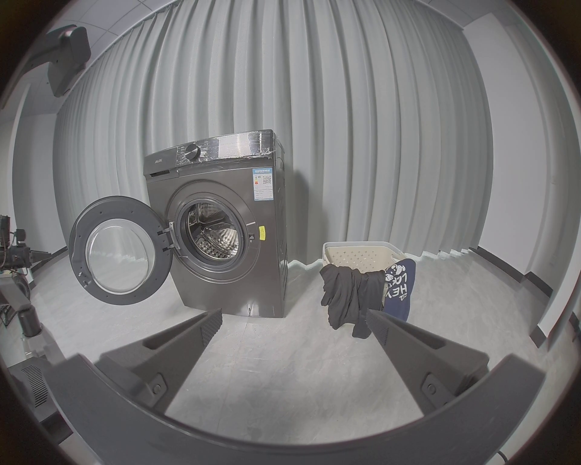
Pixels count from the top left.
how far away is the basket near (x=363, y=254) from the camera in this shot
Give it in m. Answer in a sentence. -> The basket near (x=363, y=254) lies at roughly 0.813 m from the camera.
Verify: the point at (x=408, y=311) has smaller depth from the camera than the point at (x=303, y=90). Reply YES or NO. -> YES.
Which is farther from the spot the photo was taken from, the point at (x=401, y=159) or the point at (x=373, y=296)? Answer in a sentence. -> Looking at the point at (x=401, y=159) and the point at (x=373, y=296), the one further back is the point at (x=401, y=159).
How long would a straight line from the point at (x=373, y=296) to the basket near (x=363, y=254) be, in m? Answer in a sentence. -> From the point at (x=373, y=296) to the basket near (x=363, y=254) it is 0.298 m.
i need the depth for the point at (x=422, y=306)
Give it in m. Answer in a sentence. -> The point at (x=422, y=306) sits 0.719 m from the camera.
